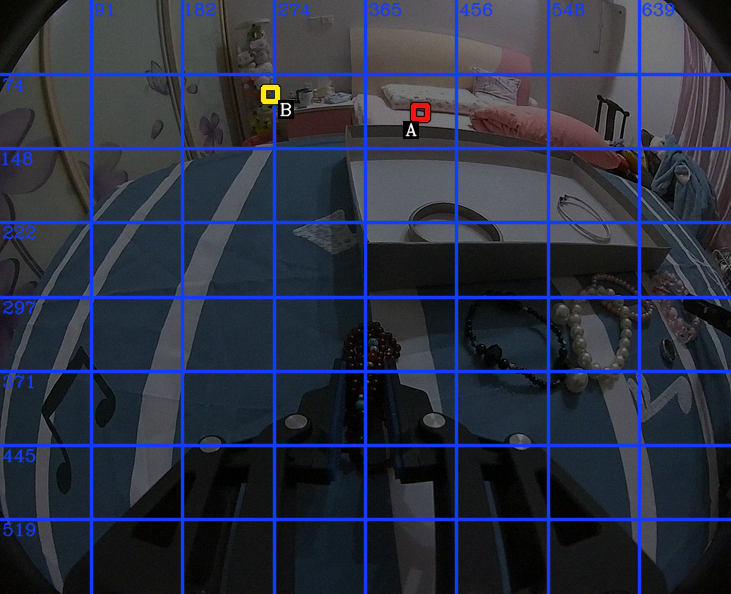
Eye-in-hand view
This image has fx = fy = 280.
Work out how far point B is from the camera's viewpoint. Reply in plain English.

In camera coordinates, point B has a depth of 1.531 m.

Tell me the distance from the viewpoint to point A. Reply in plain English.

The distance between the lens and point A is 1.428 m.

